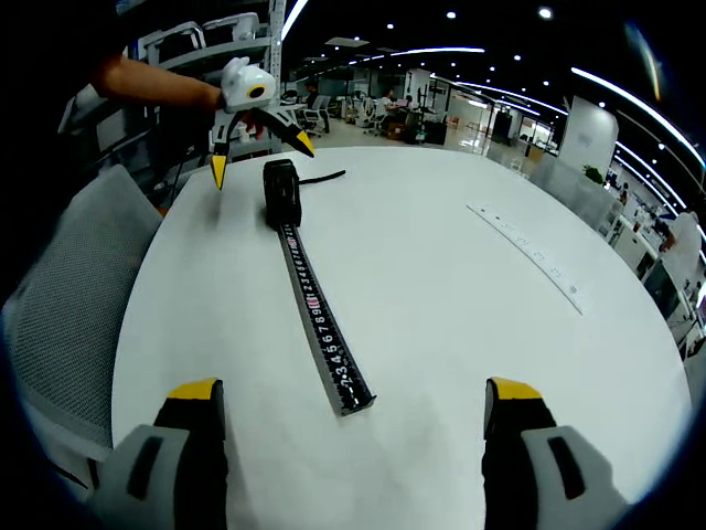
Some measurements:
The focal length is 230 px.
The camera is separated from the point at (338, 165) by 0.515 m.
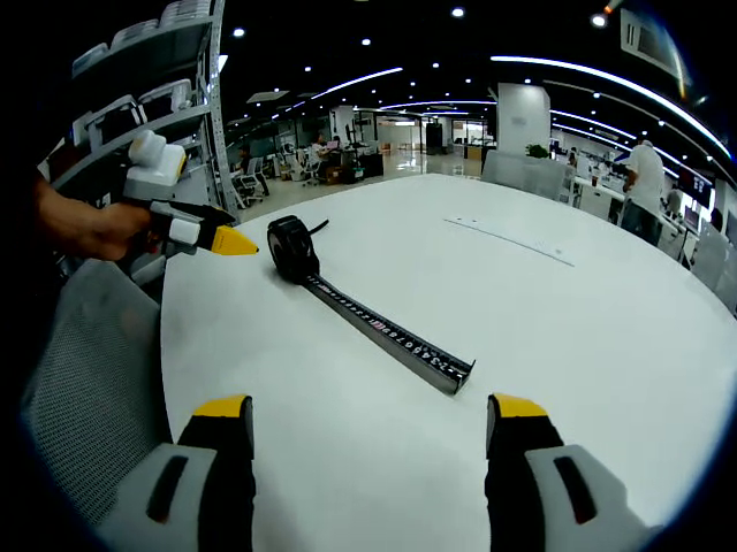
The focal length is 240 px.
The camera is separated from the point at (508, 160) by 0.988 m.
